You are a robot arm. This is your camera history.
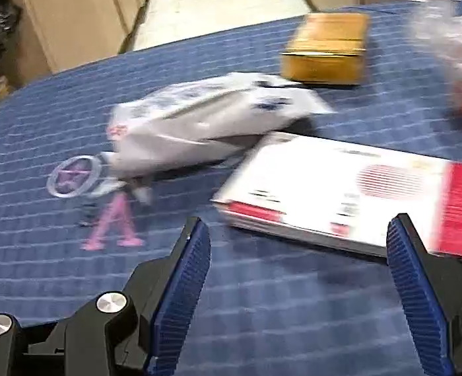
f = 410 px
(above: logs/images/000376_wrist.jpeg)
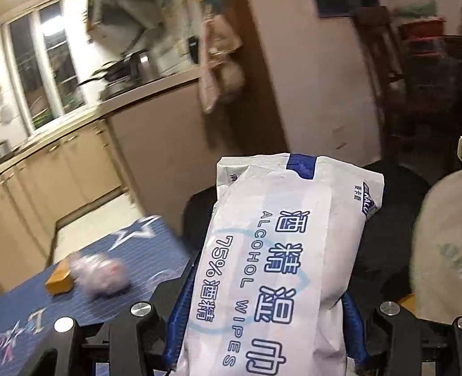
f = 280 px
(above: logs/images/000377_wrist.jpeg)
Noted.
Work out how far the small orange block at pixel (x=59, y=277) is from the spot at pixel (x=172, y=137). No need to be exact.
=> 31 inches
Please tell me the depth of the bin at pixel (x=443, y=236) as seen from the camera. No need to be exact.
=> 11 inches
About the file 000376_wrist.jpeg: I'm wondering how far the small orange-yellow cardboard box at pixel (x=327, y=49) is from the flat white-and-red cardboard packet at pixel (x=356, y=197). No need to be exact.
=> 5 inches
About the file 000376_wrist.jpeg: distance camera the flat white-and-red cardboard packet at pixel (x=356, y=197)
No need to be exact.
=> 7 inches
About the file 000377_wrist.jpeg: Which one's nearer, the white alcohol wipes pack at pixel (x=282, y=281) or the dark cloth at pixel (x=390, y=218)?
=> the white alcohol wipes pack
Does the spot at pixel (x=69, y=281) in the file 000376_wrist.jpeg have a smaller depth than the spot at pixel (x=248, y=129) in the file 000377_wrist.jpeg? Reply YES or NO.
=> YES
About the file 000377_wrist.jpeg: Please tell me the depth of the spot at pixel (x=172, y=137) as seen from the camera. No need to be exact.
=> 44 inches
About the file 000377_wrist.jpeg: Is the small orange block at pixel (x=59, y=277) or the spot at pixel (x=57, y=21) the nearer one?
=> the small orange block at pixel (x=59, y=277)
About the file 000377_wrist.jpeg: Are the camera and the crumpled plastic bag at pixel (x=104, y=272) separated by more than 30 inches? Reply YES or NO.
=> NO
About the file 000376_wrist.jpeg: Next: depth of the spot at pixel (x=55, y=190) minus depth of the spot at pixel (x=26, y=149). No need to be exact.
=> -2 inches
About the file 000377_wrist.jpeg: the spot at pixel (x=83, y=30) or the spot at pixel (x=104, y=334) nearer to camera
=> the spot at pixel (x=104, y=334)
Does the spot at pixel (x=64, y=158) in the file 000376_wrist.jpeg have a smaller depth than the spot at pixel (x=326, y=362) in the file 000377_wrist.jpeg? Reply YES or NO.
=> NO
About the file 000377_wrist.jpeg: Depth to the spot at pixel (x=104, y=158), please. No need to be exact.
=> 92 inches
